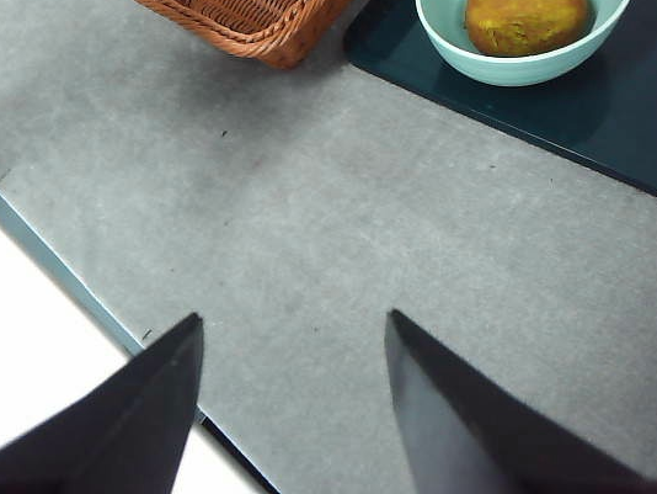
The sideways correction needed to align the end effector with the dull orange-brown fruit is five inches to the right.
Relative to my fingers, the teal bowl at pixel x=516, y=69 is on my right.
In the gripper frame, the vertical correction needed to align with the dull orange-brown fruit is two inches up.
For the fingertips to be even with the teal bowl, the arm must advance eight inches.
